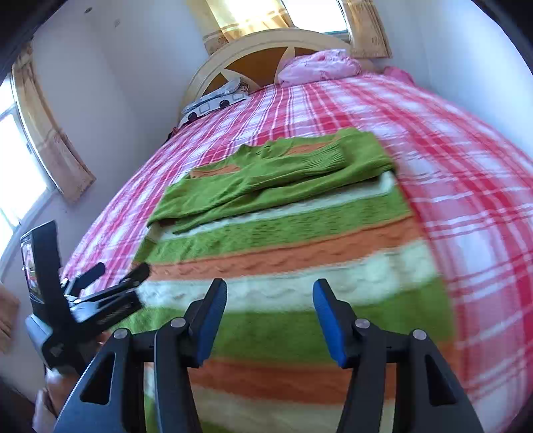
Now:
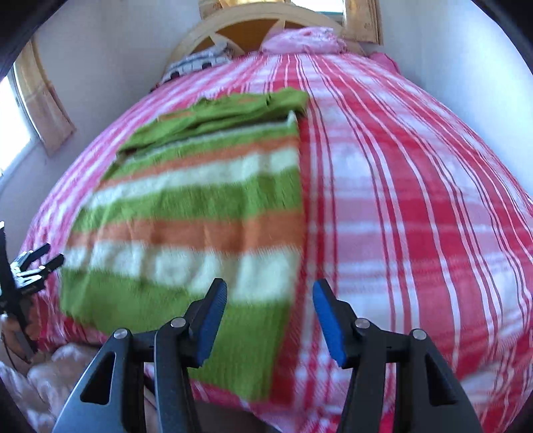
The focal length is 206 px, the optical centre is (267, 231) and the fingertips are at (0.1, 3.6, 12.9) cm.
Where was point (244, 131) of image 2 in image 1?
[334, 204]
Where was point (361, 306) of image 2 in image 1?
out of view
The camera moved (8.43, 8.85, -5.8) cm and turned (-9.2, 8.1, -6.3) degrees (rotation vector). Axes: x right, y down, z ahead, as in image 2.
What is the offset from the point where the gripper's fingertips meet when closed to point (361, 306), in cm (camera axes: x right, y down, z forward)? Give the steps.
Match in image 1: out of view, so can't triangulate
Estimated depth ≈ 13.6 cm
Right of the camera ≈ 7.0 cm
Down from the camera ≈ 5.7 cm
Offset = (right, down, depth) − fingertips = (7.0, 5.7, 13.6) − (0.1, 3.6, 12.9) = (6.9, 2.1, 0.7) cm
Is that point where the fingertips would close? no
